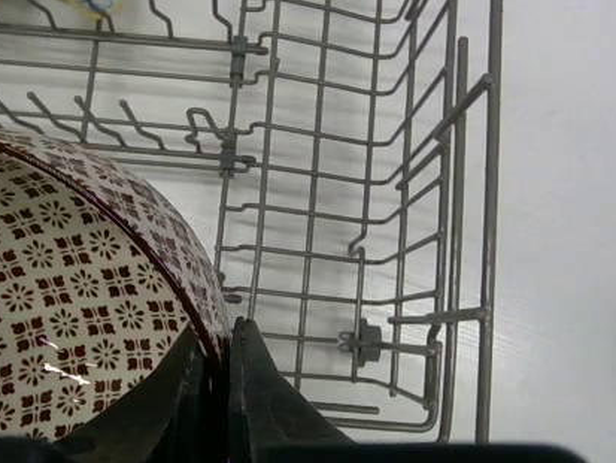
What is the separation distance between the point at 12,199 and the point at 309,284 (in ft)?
0.937

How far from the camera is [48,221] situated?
0.546 feet

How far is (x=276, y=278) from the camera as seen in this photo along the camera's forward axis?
0.427 metres

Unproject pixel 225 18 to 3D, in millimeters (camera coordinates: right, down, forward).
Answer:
(-63, -161, 449)

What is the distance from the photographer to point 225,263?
422 mm

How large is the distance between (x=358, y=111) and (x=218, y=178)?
4.61 inches

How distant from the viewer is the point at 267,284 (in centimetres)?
42.6

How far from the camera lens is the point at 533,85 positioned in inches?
19.57

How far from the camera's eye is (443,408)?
250mm

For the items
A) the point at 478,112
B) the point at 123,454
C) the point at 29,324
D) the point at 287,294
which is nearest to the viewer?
the point at 123,454

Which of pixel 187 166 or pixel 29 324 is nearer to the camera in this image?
pixel 29 324

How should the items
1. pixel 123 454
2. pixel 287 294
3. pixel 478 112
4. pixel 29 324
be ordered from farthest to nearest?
pixel 478 112 > pixel 287 294 > pixel 29 324 > pixel 123 454

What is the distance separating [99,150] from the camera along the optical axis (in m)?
0.418

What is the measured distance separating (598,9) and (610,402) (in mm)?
314

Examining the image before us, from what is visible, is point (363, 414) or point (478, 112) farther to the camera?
point (478, 112)

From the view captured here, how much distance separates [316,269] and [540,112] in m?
0.225

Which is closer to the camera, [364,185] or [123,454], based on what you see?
[123,454]

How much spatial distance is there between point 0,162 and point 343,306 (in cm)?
31.6

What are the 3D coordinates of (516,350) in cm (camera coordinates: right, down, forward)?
(15.9, 9.2, 46.7)

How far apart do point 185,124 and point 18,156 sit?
1.110 ft

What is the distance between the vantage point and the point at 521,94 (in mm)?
496

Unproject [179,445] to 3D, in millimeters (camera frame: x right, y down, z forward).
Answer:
(-16, 26, 70)

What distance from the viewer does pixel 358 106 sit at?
45.3cm
